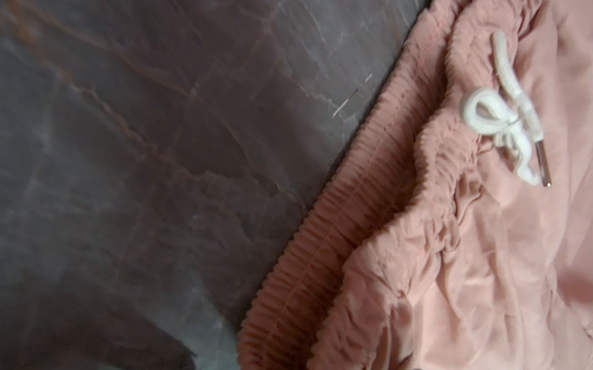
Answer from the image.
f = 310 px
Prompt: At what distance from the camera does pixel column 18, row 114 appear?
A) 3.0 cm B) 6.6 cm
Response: B) 6.6 cm

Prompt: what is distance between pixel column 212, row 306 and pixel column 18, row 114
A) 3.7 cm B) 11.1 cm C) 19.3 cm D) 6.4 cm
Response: D) 6.4 cm

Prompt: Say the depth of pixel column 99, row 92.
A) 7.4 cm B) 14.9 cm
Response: A) 7.4 cm

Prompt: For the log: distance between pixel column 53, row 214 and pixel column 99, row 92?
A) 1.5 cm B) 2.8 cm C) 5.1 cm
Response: B) 2.8 cm

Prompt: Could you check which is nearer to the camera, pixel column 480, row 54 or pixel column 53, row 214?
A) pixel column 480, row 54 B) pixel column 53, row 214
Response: B) pixel column 53, row 214

